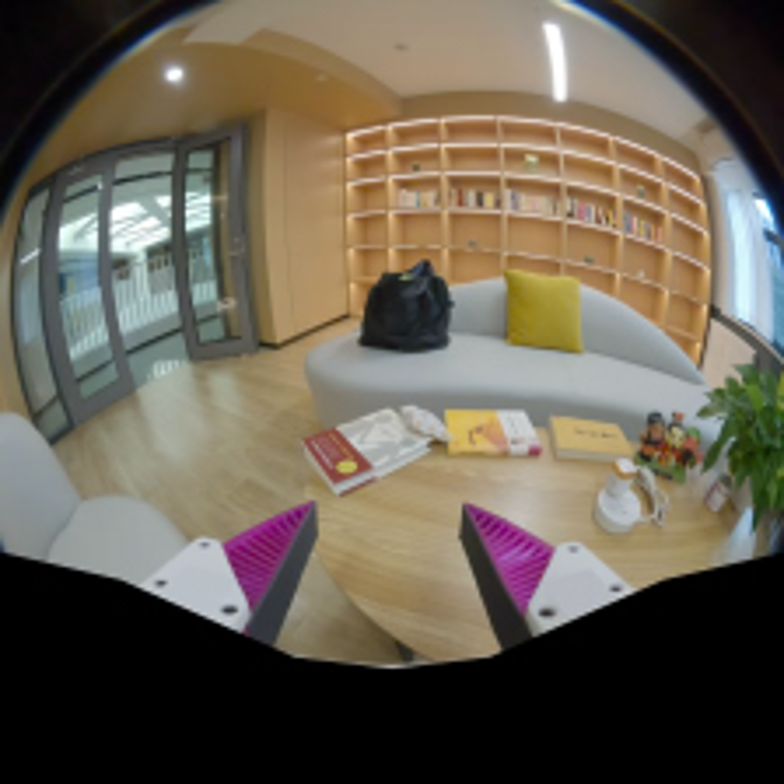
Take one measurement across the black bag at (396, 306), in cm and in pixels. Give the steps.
Physical size ≈ 34.4 cm
Opposite edges: (365, 306), (449, 306)
Size in the image = 449 − 365 = 84 px
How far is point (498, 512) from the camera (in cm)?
45.5
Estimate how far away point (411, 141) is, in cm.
227.2
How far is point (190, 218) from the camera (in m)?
1.744
